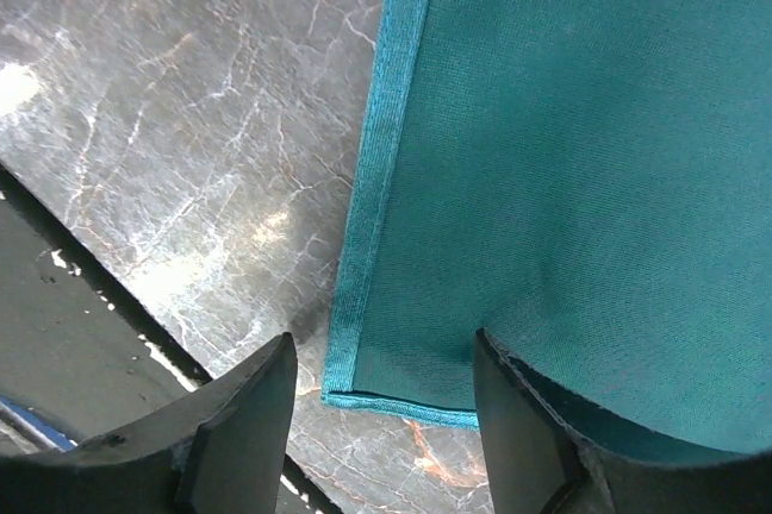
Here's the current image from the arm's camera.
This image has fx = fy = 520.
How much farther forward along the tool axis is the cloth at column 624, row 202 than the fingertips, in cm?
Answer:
Roughly 1.4cm
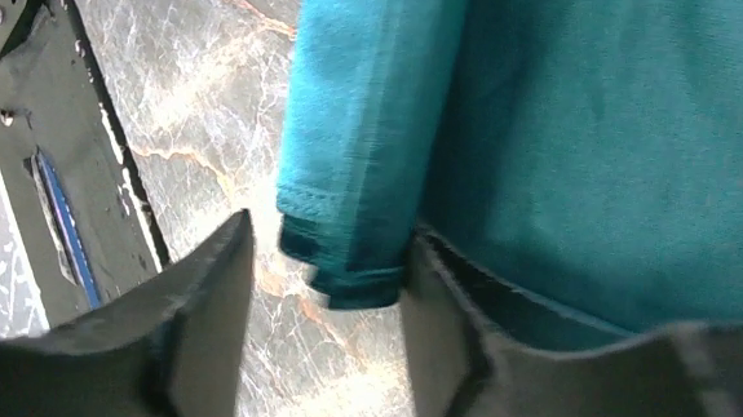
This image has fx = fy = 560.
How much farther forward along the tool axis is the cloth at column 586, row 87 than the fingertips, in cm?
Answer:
Roughly 0.7cm
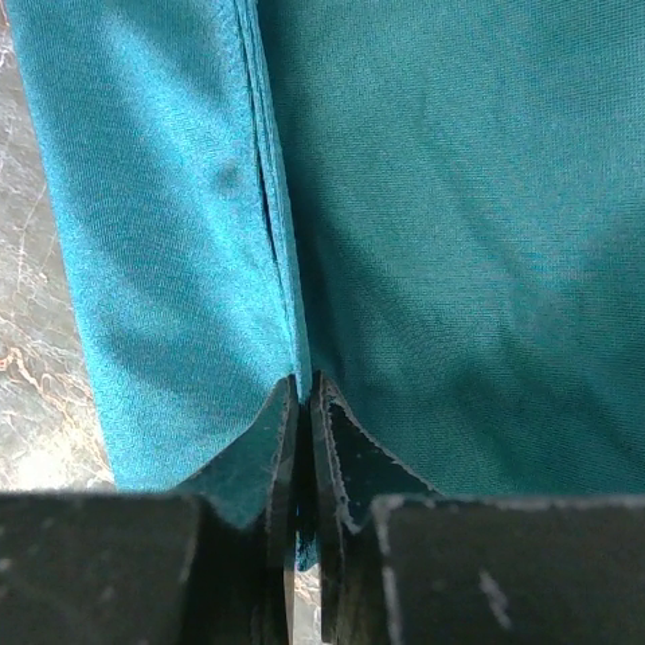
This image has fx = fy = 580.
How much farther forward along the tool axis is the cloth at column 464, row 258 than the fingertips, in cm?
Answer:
Roughly 1.6cm
